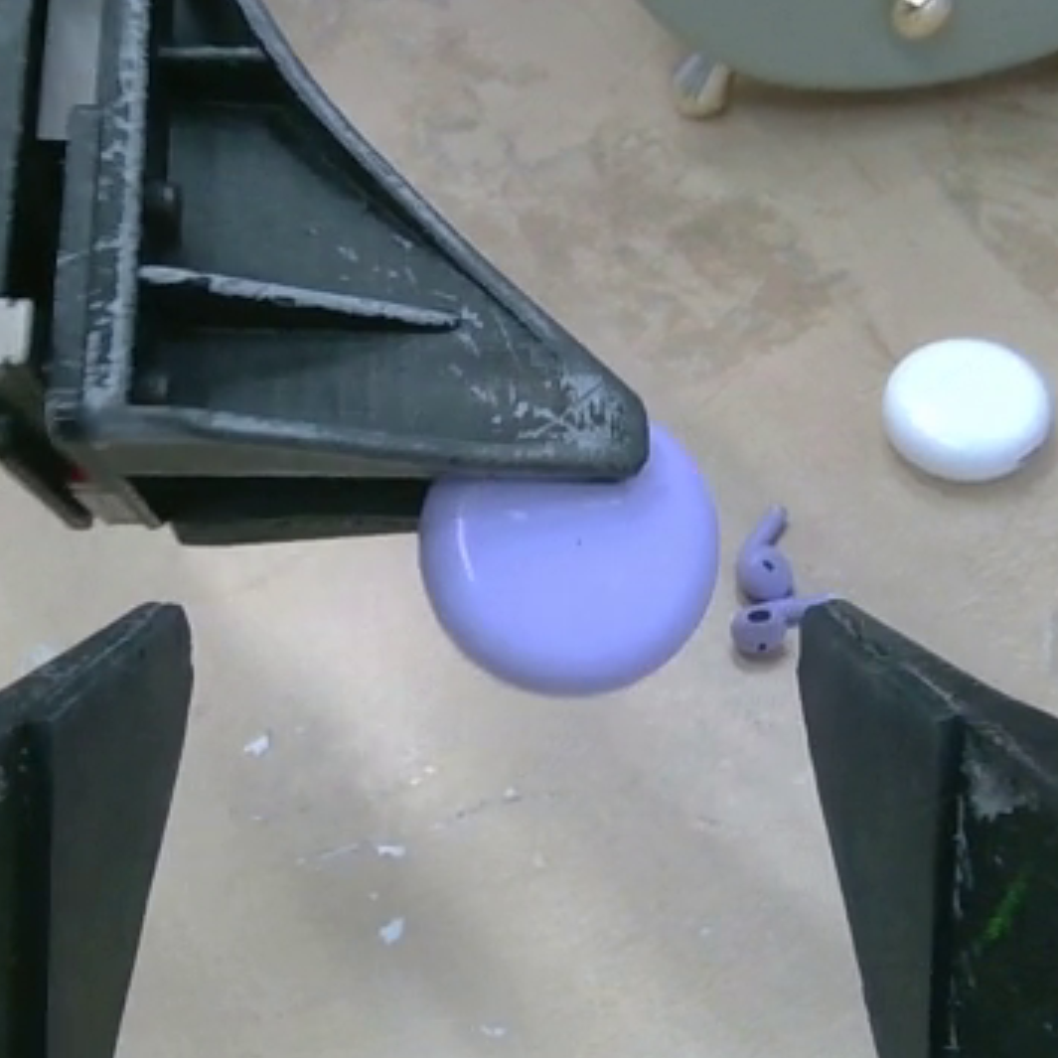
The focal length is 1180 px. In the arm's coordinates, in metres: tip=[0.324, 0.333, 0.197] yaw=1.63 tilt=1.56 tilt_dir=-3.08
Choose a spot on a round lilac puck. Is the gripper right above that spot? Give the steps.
Round lilac puck: at (573, 588)
Going straight down, the gripper lands at: (620, 1010)
Gap right in the picture: about 0.007 m (measured in the arm's xy plane; from this camera angle, the point appears left of the landing spot)
Gap up in the picture: about 0.025 m
Picture right, in the arm's axes = (cos(yaw), sin(yaw)) = (cos(1.63), sin(1.63)) = (-0.059, 0.998)
Picture up, in the arm's axes = (-sin(yaw), cos(yaw)) = (-0.998, -0.059)
Move = gap right * picture right + gap up * picture up = 0.007 * (-0.059, 0.998) + 0.025 * (-0.998, -0.059) = (-0.025, 0.006) m
Goal = tip + move = (0.324, 0.333) + (-0.025, 0.006) = (0.299, 0.339) m
Length of the move = sqrt((-0.025)^2 + 0.006^2) = 0.026 m
Lined up (within 0.02 m)? 0.026 >= 0.02, so no
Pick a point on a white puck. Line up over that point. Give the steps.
White puck: at (970, 409)
Going straight down, the gripper lands at: (620, 1010)
Gap right in the picture: about 0.118 m
Gap up in the picture: about 0.158 m
Picture right, in the arm's axes = (cos(yaw), sin(yaw)) = (cos(1.63), sin(1.63)) = (-0.059, 0.998)
Picture up, in the arm's axes = (-sin(yaw), cos(yaw)) = (-0.998, -0.059)
Move = gap right * picture right + gap up * picture up = 0.118 * (-0.059, 0.998) + 0.158 * (-0.998, -0.059) = (-0.165, 0.108) m
Goal = tip + move = (0.324, 0.333) + (-0.165, 0.108) = (0.159, 0.441) m
Length of the move = sqrt((-0.165)^2 + 0.108^2) = 0.197 m
Already lined up (within 0.02 m)? 0.197 >= 0.02, so no
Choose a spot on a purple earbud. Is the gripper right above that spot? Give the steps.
Purple earbud: at (764, 573)
Going straight down, the gripper lands at: (620, 1010)
Gap right in the picture: about 0.050 m
Gap up in the picture: about 0.115 m
Picture right, in the arm's axes = (cos(yaw), sin(yaw)) = (cos(1.63), sin(1.63)) = (-0.059, 0.998)
Picture up, in the arm's axes = (-sin(yaw), cos(yaw)) = (-0.998, -0.059)
Move = gap right * picture right + gap up * picture up = 0.050 * (-0.059, 0.998) + 0.115 * (-0.998, -0.059) = (-0.118, 0.043) m
Goal = tip + move = (0.324, 0.333) + (-0.118, 0.043) = (0.206, 0.376) m
Length of the move = sqrt((-0.118)^2 + 0.043^2) = 0.126 m
Lined up (within 0.02 m)? 0.126 >= 0.02, so no
